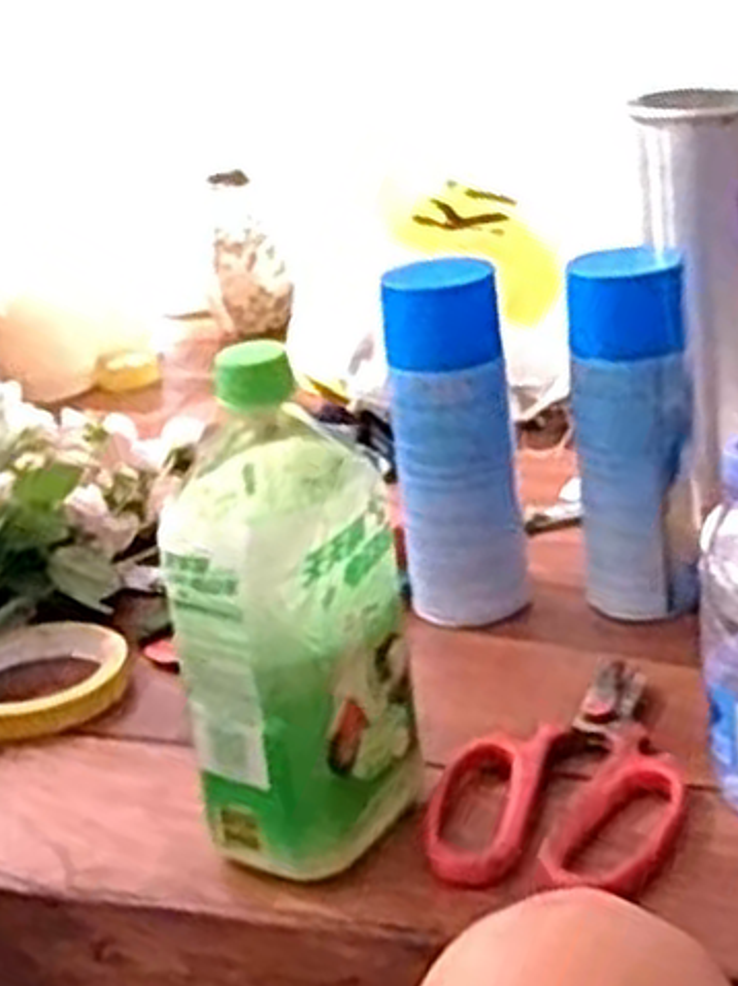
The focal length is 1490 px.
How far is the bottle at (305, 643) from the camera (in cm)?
62.8
